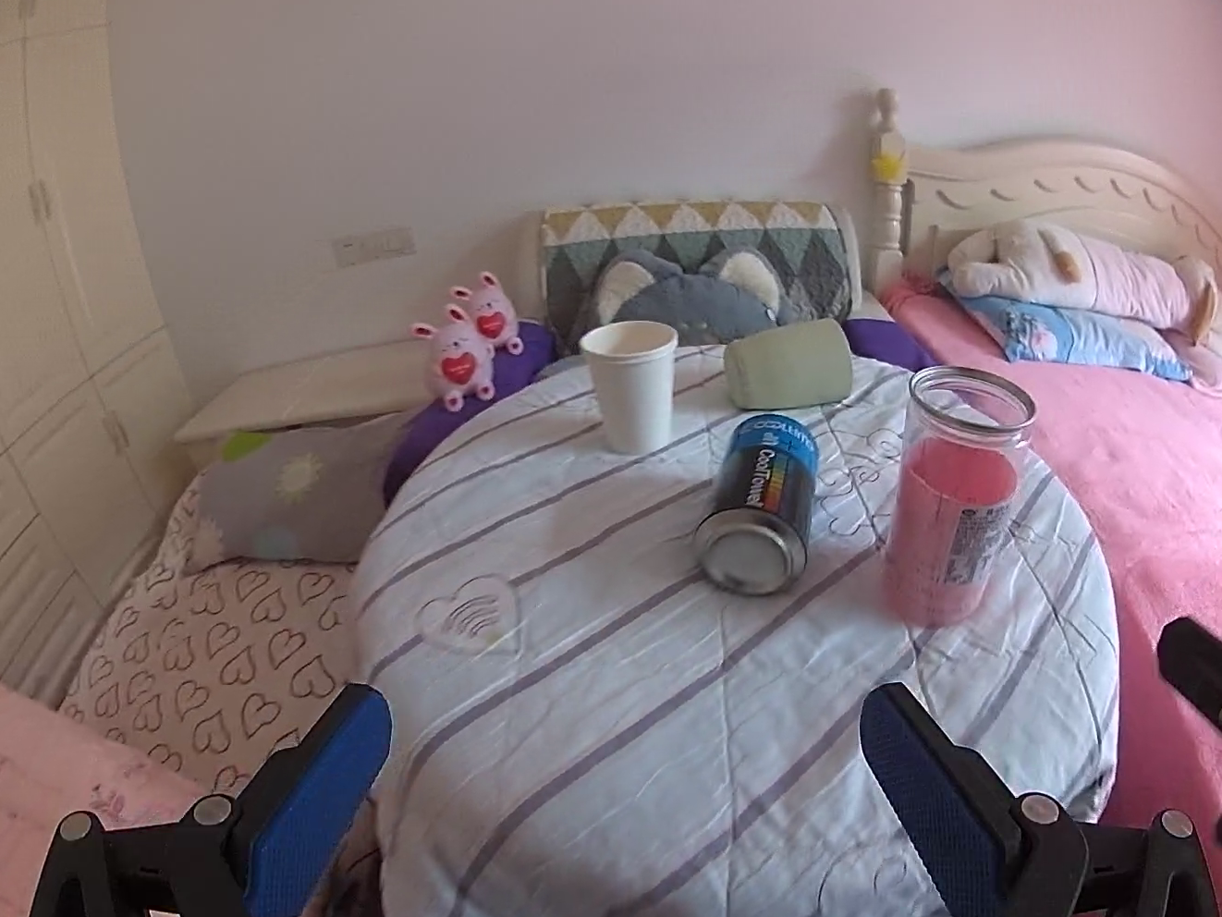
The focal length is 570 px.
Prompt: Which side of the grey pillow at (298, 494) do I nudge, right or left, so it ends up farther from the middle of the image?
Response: Right.

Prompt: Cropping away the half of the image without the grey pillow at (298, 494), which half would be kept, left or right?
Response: Left.

